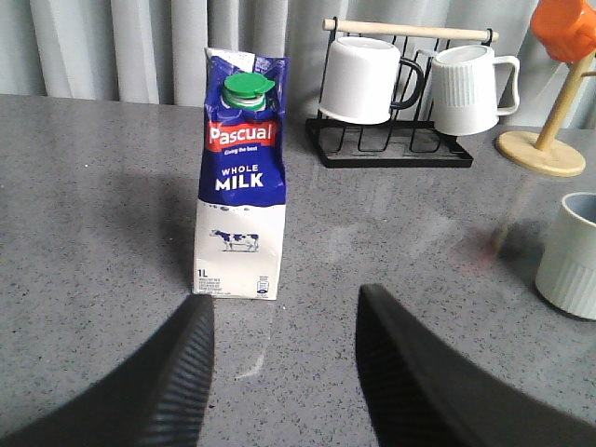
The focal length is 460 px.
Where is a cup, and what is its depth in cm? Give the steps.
Pixel: (565, 277)
Edges: (565, 196), (565, 310)
Size in pixels = 310 - 196 = 114 px
Real size ≈ 10.6 cm
Depth = focal length * real size / size in pixels = 460 * 10.6 / 114 = 42.8 cm
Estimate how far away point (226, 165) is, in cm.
32.4
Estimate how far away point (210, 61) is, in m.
0.332
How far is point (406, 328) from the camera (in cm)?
9.2
